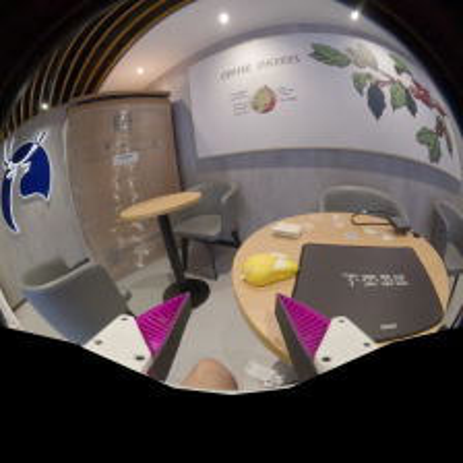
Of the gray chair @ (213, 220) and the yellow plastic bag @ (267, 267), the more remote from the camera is the gray chair.
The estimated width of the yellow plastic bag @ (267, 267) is 52 millimeters.
